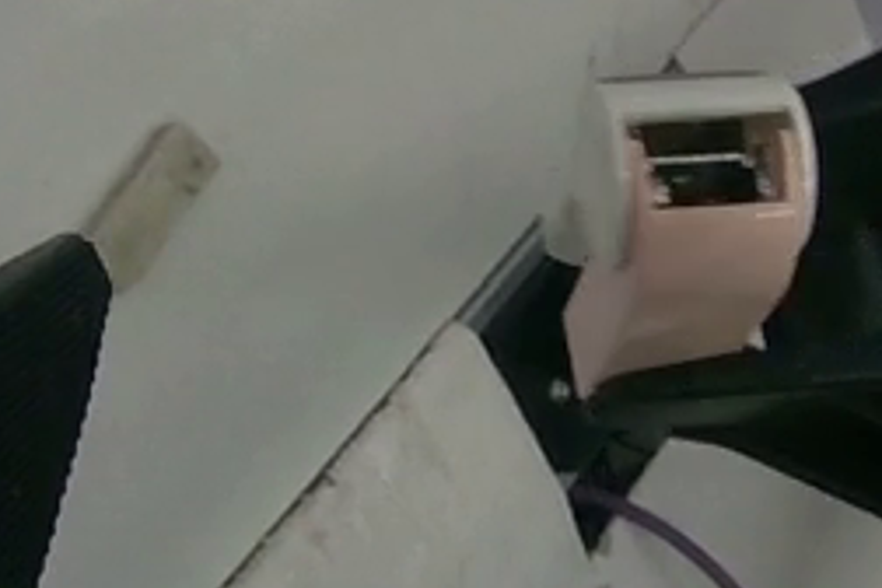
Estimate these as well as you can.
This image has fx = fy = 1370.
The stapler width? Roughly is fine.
The stapler is approximately 3 centimetres in width.

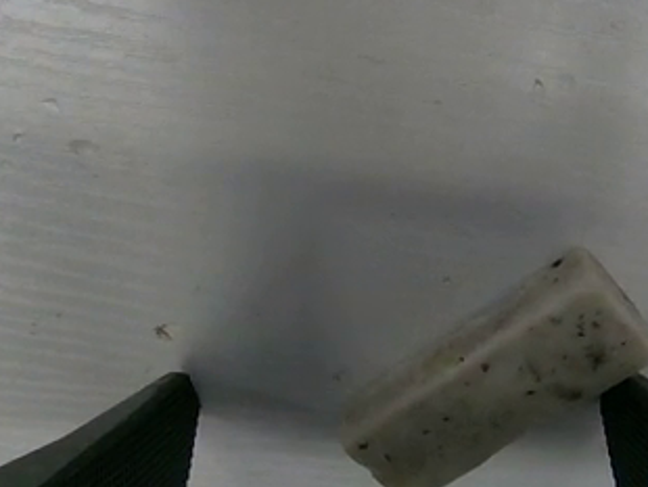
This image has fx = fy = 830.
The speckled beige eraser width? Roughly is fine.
The speckled beige eraser is approximately 2 centimetres in width.

